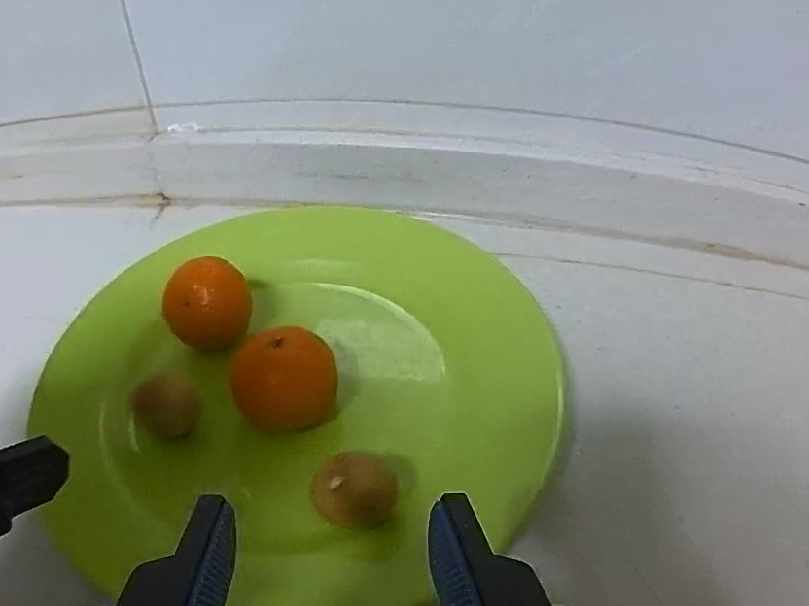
distance from camera to the green plate at column 444, row 345 - 25 cm
the large orange at column 282, row 371 - width - 4 cm
measured depth of the large orange at column 282, row 371 - 21 cm
